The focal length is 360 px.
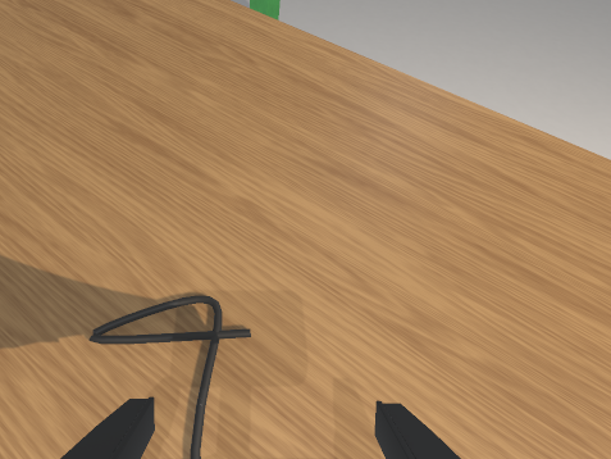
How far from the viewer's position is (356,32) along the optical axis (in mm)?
2476

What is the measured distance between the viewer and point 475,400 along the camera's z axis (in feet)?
0.62

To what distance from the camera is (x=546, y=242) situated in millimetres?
265

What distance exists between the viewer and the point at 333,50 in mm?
389

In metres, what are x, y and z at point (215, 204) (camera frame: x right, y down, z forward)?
(-0.062, -0.017, 0.240)

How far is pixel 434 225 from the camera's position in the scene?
26.0cm

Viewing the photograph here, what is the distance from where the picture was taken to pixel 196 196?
242 millimetres

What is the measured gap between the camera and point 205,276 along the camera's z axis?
0.676 feet

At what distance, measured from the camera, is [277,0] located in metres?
2.11

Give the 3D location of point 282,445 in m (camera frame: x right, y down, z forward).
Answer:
(-0.011, 0.099, 0.160)

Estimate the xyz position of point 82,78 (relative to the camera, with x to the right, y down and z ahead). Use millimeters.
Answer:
(-195, -131, 302)

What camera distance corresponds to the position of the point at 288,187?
0.853 feet
